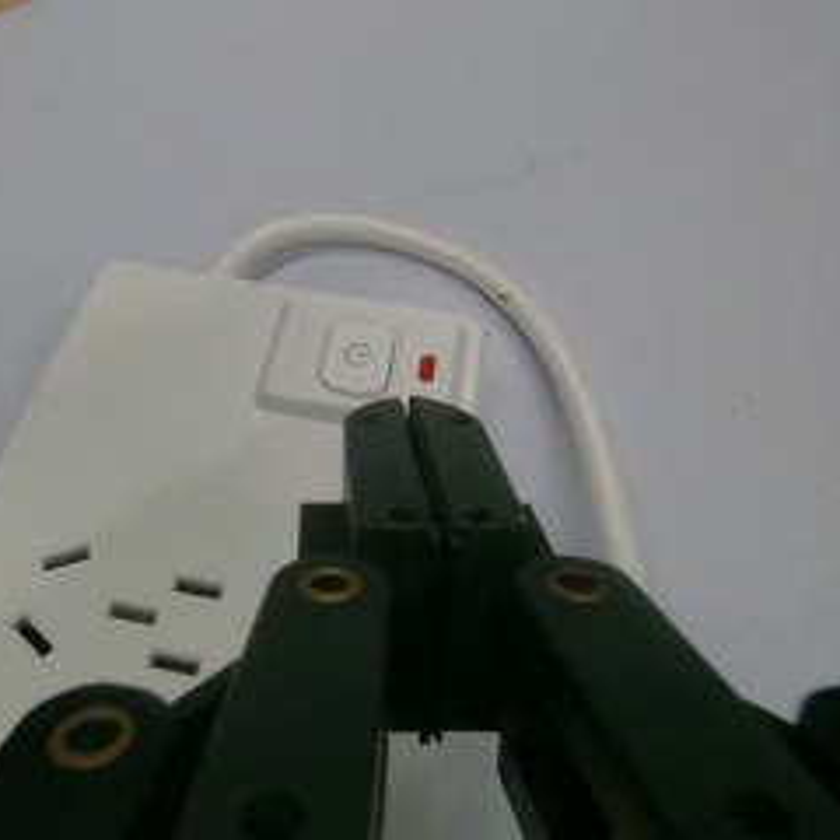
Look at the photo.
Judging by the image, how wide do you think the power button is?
0.5 inches
